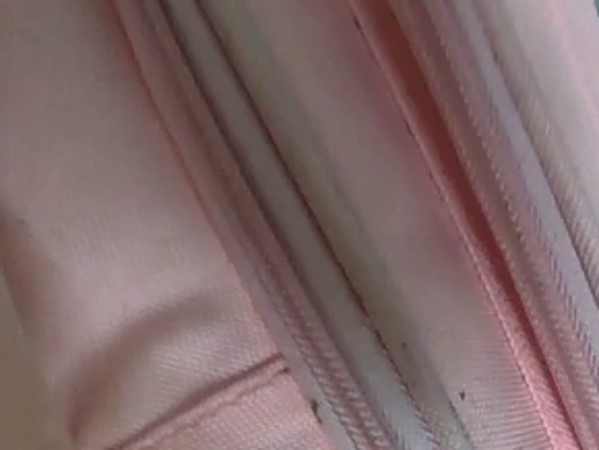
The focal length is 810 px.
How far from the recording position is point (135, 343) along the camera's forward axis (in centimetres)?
10.9

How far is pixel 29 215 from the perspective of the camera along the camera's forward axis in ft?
0.344

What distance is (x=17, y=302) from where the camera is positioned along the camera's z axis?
10.5cm

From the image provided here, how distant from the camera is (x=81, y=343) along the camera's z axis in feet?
0.353

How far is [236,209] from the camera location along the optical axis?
4.33 inches

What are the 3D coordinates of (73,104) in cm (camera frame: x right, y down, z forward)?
(-2.9, -1.6, 10.7)

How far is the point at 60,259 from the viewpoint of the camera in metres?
0.106

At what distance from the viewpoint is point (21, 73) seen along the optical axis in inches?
4.13

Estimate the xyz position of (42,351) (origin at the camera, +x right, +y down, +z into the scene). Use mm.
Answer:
(-33, 16, 106)

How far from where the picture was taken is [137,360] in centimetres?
10.9

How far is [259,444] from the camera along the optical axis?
4.45 inches
